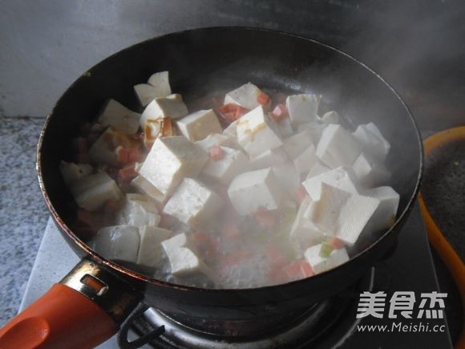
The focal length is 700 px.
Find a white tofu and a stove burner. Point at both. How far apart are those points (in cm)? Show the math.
White tofu: pixel (172, 163), depth ≈ 55.0 cm
Stove burner: pixel (264, 328), depth ≈ 54.8 cm
Offset across the image ≈ 14.9 cm
Depth offset = 55.0 - 54.8 = 0.2 cm
Straight-line distance = √(offset across the image² + depth offset²) = √(14.9² + 0.2²) = 14.9 cm
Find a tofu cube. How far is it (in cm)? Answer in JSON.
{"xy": [341, 213], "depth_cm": 51.8}
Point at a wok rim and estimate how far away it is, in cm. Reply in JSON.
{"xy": [200, 289], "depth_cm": 43.4}
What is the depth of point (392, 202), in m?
0.533
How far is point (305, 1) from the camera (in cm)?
64.6
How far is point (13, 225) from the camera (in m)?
0.677
